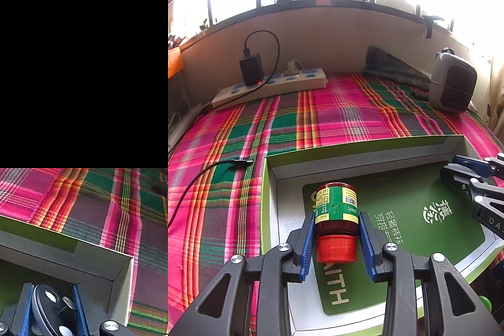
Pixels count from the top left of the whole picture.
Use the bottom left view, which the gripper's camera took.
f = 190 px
| d(the surface at (108, 253), the dark round disc at (56, 319)) | 53 millimeters |
| the dark round disc at (56, 319) z-depth | 98 millimeters |
| farther one between the surface at (108, 253) and the surface at (22, 301) | the surface at (108, 253) |
| camera depth of the surface at (64, 189) | 208 millimeters |
| the surface at (22, 301) ↔ the surface at (74, 210) distance | 123 millimeters |
| depth reading for the surface at (46, 190) | 202 millimeters |
| distance camera to the surface at (10, 279) | 132 millimeters |
